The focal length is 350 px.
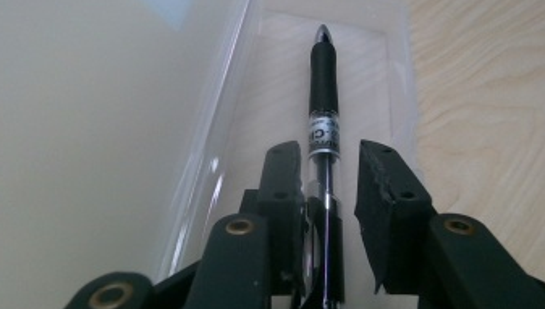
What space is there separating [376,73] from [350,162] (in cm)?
5.9

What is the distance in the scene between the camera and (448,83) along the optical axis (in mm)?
165

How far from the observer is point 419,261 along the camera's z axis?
0.07 m

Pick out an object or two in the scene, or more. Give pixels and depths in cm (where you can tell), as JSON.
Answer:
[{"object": "black pen", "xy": [324, 109], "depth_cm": 11.5}, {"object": "open clear plastic case", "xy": [274, 42]}]

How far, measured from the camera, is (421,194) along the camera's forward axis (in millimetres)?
72

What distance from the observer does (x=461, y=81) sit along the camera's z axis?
0.17 meters

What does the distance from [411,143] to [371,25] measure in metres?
0.07

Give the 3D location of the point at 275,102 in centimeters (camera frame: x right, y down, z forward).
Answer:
(0.2, -2.2, 14.9)

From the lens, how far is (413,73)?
16.6 centimetres

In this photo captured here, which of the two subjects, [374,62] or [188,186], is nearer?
[188,186]

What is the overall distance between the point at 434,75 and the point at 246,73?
0.09 metres

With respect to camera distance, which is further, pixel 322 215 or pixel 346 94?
pixel 346 94

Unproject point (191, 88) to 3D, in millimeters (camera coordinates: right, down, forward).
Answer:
(-28, -23, 123)

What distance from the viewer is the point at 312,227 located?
0.09 metres

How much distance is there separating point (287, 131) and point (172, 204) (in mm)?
53

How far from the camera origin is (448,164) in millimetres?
141

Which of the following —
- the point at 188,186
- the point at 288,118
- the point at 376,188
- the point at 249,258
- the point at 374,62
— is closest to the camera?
the point at 249,258

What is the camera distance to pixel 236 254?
60mm
